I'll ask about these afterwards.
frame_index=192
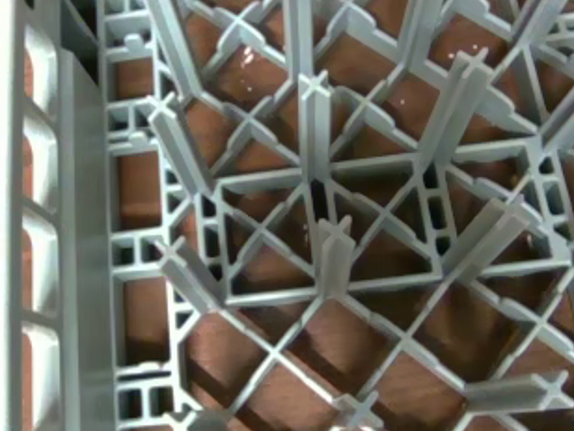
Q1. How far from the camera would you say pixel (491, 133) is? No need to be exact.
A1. Pixel (491, 133) sits about 0.29 m away.

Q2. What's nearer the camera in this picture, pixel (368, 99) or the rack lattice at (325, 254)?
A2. That's the rack lattice at (325, 254).

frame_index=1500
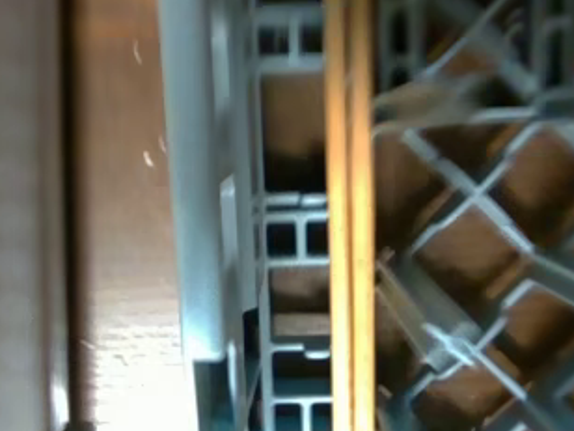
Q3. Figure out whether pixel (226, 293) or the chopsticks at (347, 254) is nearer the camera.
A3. Pixel (226, 293) is in front.

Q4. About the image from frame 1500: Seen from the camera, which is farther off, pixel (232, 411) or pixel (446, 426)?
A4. pixel (446, 426)

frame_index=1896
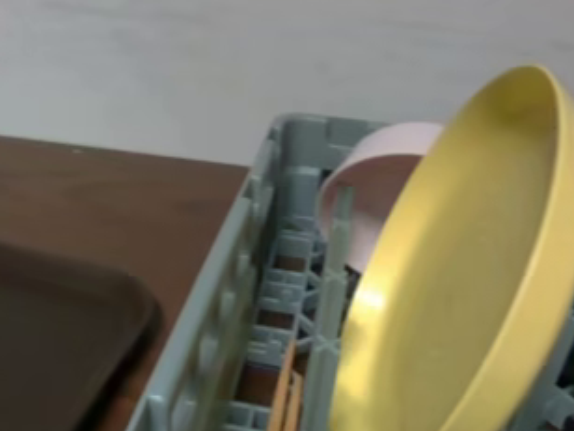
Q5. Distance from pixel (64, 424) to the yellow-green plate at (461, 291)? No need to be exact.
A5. Roughly 0.21 m in a straight line.

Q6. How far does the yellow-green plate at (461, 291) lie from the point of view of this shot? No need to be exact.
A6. Roughly 0.28 m.

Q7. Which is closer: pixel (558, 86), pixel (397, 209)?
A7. Pixel (558, 86) is closer to the camera.

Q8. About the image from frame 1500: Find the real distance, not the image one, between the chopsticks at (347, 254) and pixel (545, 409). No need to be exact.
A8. Somewhere around 0.09 m.

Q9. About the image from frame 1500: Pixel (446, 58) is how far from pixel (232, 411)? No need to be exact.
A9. Just about 0.13 m.

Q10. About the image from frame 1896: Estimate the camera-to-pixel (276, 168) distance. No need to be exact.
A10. Looks like 0.44 m.

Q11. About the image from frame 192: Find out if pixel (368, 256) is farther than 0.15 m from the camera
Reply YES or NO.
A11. YES

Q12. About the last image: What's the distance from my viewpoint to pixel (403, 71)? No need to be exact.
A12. 0.57 m, roughly.

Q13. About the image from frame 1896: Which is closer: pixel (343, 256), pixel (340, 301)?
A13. Pixel (340, 301) is closer to the camera.

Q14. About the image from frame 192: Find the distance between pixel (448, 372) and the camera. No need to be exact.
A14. Estimated at 0.25 m.

